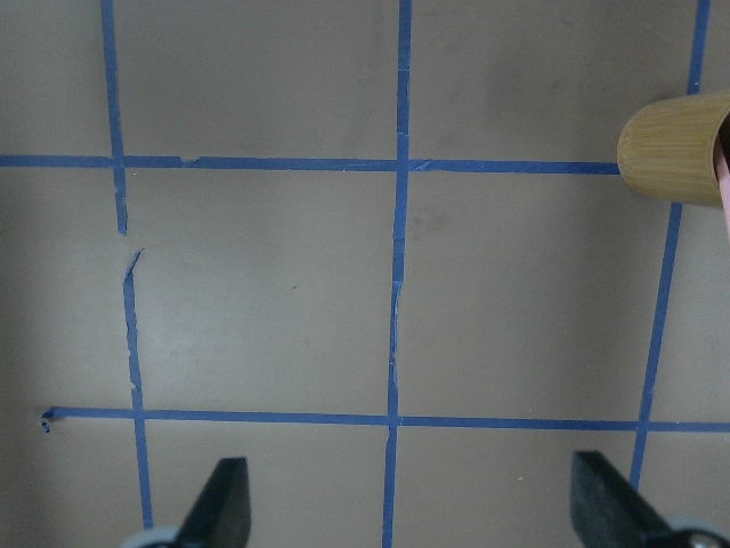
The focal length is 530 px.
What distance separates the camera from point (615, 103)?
436 mm

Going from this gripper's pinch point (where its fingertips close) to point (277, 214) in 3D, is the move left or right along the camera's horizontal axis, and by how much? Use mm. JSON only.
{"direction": "left", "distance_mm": 90}

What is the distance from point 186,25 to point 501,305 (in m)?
0.35

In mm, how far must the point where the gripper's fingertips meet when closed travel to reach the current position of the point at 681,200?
325

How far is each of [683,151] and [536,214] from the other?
12.9 cm

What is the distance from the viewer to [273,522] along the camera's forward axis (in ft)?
1.75

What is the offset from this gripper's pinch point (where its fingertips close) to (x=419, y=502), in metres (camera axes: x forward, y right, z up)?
(0.364, 0.039, -0.168)

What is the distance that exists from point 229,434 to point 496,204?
32.9 centimetres

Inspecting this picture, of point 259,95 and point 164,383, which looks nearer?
point 259,95

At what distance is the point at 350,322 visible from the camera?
19.01 inches

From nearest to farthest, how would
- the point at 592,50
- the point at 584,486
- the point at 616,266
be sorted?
the point at 584,486
the point at 592,50
the point at 616,266

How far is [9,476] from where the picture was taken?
528 mm

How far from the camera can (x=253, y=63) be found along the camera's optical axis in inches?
17.08

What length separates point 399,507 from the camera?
525 millimetres

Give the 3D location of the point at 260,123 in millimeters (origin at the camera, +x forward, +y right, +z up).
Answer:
(445, -89, 126)

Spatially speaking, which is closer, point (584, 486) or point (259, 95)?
point (584, 486)

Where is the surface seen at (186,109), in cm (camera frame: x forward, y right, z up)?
(44.3, -15.1, 13.8)

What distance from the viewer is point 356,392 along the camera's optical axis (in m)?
0.50

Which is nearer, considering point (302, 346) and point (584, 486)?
point (584, 486)

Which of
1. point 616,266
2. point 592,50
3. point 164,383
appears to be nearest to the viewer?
point 592,50

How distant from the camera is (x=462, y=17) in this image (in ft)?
1.39

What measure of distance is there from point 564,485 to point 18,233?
55.9 centimetres

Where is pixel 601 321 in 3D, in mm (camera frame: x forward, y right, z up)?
(478, 211, -43)

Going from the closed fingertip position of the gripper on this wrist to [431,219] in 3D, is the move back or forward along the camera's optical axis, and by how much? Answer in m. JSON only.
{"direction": "forward", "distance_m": 0.300}

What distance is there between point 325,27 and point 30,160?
277 mm

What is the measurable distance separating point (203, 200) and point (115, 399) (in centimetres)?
21.2

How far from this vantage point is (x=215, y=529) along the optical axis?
0.11m
